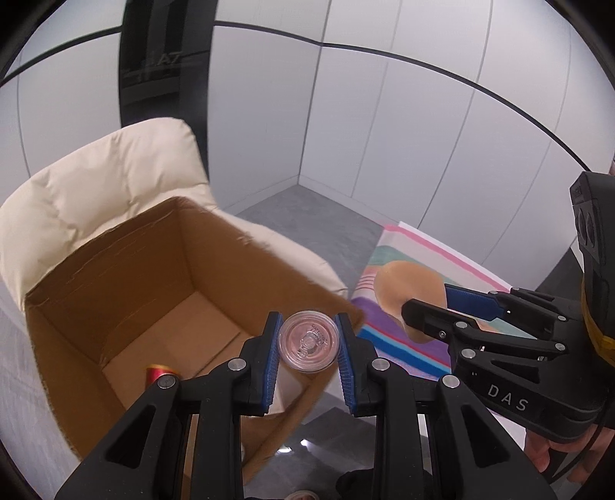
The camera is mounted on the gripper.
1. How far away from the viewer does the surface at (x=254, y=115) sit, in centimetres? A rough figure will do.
98
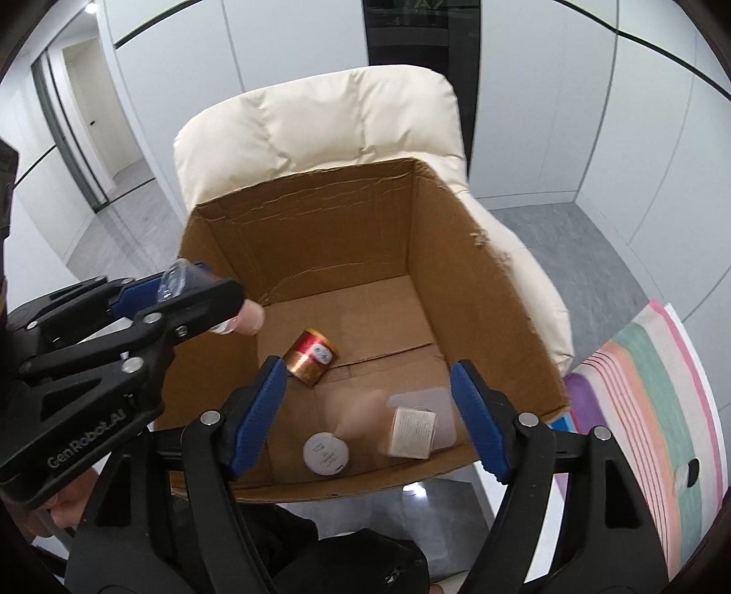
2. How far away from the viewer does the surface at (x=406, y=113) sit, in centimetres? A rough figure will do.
40
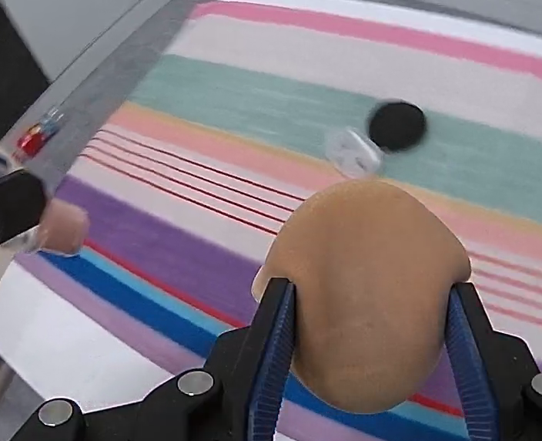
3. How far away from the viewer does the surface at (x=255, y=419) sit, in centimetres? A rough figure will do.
8
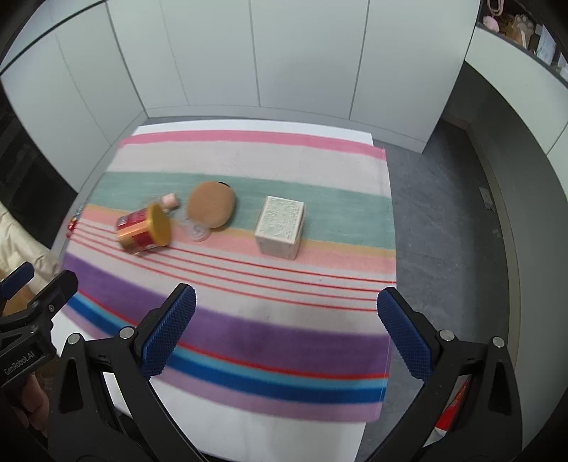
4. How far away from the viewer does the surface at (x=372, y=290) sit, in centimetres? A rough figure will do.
23
